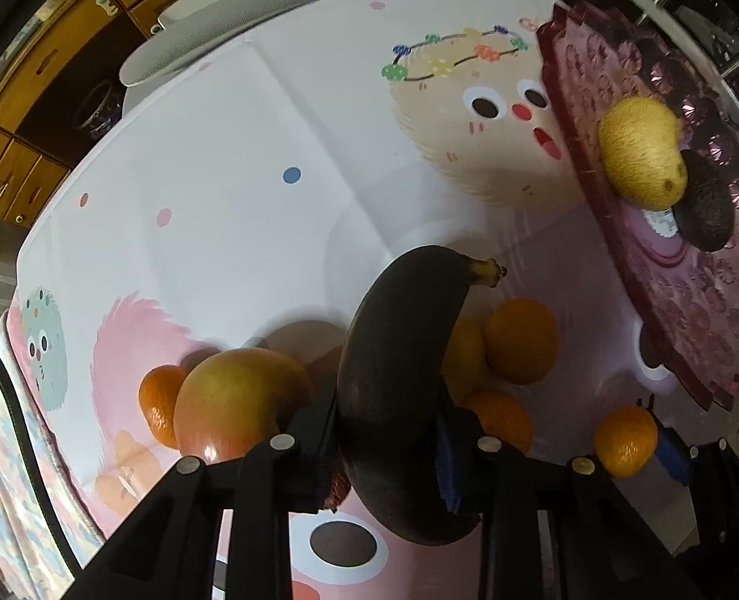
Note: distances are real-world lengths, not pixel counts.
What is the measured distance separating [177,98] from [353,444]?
0.861ft

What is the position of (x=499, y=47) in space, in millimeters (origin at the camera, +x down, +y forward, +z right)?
(-196, 169, 98)

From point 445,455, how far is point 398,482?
0.02 m

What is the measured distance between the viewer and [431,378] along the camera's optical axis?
0.303 ft

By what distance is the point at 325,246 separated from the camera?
0.16 meters

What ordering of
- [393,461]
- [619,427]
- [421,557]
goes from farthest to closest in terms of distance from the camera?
[421,557] > [619,427] > [393,461]

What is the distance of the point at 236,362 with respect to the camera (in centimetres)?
11.3

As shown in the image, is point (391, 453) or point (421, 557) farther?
point (421, 557)

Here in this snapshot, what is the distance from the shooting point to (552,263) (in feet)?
0.51

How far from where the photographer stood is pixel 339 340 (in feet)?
0.52

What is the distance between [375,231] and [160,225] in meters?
0.14

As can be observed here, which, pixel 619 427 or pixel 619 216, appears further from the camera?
pixel 619 216

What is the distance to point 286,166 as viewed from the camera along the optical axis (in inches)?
6.55

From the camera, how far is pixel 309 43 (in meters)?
0.17

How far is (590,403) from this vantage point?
150mm

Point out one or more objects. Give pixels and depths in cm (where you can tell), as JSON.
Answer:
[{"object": "worktop", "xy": [259, 151], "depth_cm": 16.8}, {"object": "pink glass plate", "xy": [731, 316]}, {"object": "blackened banana", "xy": [396, 383], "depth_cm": 8.8}]

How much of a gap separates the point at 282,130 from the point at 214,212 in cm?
6.4

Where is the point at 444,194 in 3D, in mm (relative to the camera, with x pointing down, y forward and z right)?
(-58, 162, 40)
